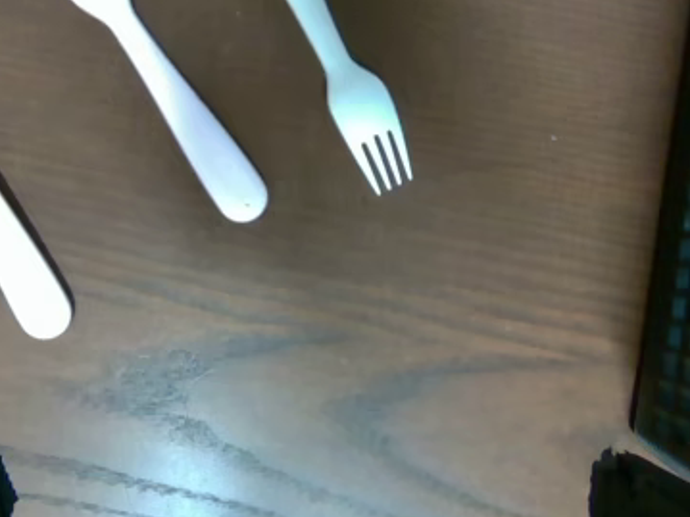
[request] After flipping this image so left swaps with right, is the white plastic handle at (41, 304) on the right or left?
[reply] right
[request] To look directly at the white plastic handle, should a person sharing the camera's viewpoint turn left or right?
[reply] left
